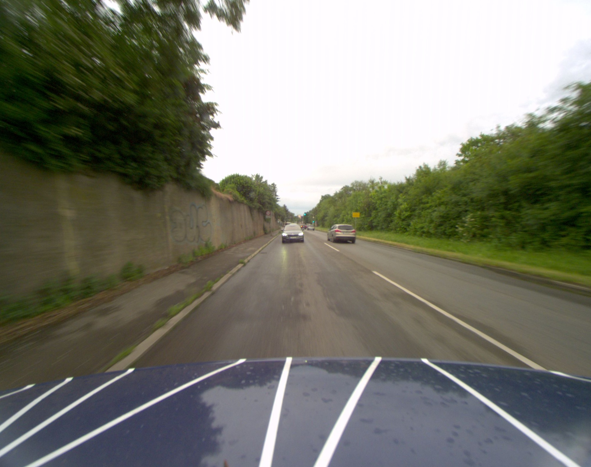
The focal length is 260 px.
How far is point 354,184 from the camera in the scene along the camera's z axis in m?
76.8

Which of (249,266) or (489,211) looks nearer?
(249,266)

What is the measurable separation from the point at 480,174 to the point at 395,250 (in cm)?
743

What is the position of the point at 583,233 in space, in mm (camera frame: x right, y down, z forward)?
(11061, 8, 10390)

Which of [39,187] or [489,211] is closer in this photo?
[39,187]

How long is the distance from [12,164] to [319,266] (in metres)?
8.42

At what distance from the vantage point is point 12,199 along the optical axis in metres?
3.89

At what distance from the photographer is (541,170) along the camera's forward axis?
11517mm

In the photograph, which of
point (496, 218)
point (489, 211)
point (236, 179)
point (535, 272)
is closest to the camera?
point (535, 272)

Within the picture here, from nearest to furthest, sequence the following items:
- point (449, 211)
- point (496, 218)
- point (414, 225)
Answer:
1. point (496, 218)
2. point (449, 211)
3. point (414, 225)

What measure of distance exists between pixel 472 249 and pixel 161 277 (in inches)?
610

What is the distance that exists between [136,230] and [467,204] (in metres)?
18.4

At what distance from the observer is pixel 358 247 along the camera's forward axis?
59.0ft

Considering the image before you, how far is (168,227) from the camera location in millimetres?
8757

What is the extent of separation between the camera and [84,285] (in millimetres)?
4989

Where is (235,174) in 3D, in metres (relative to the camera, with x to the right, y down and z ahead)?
(-6.12, -5.96, 26.47)

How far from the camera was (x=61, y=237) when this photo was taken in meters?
4.68

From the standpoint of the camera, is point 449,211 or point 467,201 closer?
point 467,201

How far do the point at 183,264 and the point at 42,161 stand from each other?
18.8ft

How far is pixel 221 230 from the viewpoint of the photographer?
1516cm

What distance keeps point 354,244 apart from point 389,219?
1196 cm

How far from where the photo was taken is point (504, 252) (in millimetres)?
13415

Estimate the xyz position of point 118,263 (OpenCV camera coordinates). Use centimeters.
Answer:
(-420, 71, 616)
